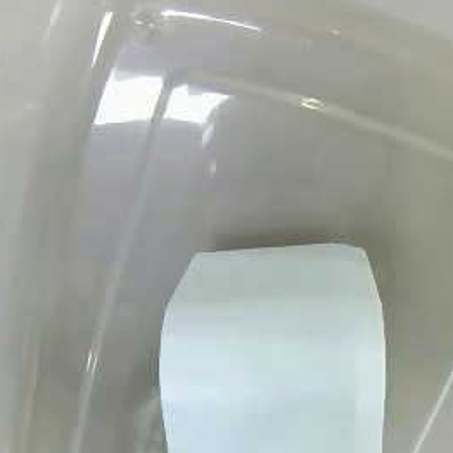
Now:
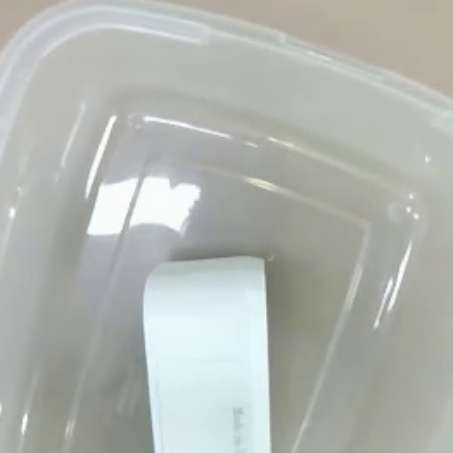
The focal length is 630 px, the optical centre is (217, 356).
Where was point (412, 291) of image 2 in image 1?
out of view
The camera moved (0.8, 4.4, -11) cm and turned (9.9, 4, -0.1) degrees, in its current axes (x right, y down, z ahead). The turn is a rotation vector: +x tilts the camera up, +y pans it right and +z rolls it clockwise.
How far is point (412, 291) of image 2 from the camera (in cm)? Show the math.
Match in image 1: out of view, so can't triangulate
Estimated depth ≈ 30.7 cm
